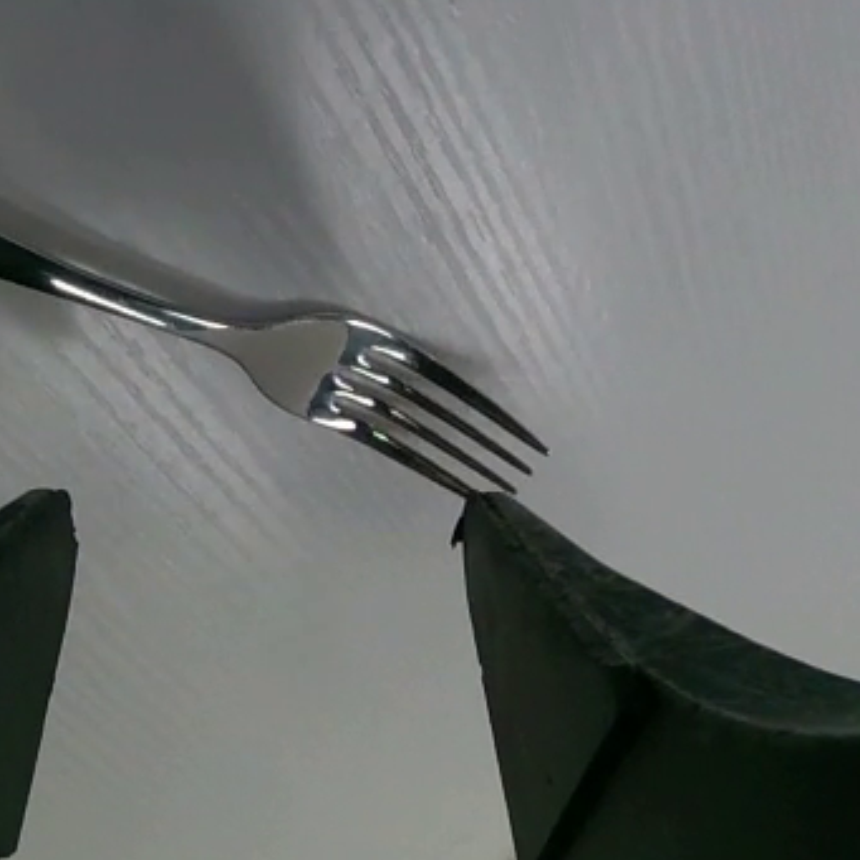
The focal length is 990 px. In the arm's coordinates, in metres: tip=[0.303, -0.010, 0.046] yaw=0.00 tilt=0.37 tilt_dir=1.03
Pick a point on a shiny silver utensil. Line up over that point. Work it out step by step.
Shiny silver utensil: at (334, 366)
Going straight down, the gripper lands at: (233, 390)
Offset right in the image ≈ 0.018 m
Offset up in the image ≈ 0.003 m
Image right, in the arm's axes = (cos(yaw), sin(yaw)) = (cos(0.00), sin(0.00)) = (1.000, 0.000)
Image up, in the arm's axes = (-sin(yaw), cos(yaw)) = (0.000, 1.000)
Move = offset right · image right + offset up · image up = 0.018 · (1.000, 0.000) + 0.003 · (0.000, 1.000) = (0.018, 0.003) m
Target = tip + move = (0.303, -0.010) + (0.018, 0.003) = (0.321, -0.007) m
Distance to move = √(0.018² + 0.003²) = 0.018 m
Lined up already (within 0.02 m)? 0.018 < 0.02, so yes
